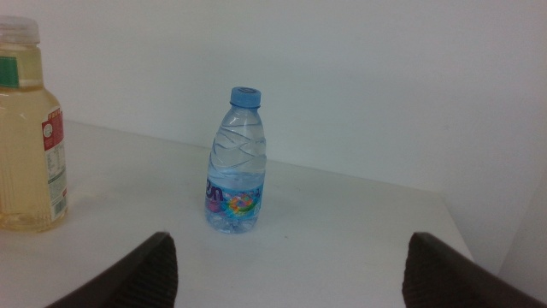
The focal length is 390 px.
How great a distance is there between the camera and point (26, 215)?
0.395 meters

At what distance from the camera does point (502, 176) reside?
0.643 m

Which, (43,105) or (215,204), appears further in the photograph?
(215,204)

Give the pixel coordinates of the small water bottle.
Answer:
(234, 167)

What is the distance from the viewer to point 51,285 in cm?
34.3

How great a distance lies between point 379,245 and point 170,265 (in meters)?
0.424

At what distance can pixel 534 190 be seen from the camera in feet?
2.113

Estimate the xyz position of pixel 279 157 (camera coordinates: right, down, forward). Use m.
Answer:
(0.012, 0.007, 0.683)

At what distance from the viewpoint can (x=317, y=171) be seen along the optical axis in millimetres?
677

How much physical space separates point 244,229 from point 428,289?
1.187 ft

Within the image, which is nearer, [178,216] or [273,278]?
[273,278]

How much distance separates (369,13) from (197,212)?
0.379m

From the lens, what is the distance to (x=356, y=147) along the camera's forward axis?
0.658m

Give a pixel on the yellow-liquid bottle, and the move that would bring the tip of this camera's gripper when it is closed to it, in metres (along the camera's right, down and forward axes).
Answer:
[30,145], offset (-0.235, -0.039, 0.247)

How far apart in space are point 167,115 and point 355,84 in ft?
1.066

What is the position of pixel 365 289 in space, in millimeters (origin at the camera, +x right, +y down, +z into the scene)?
(97, 142, 408)

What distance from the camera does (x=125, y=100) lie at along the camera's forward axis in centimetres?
67.9

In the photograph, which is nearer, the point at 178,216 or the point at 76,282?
the point at 76,282

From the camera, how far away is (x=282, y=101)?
64.3 centimetres
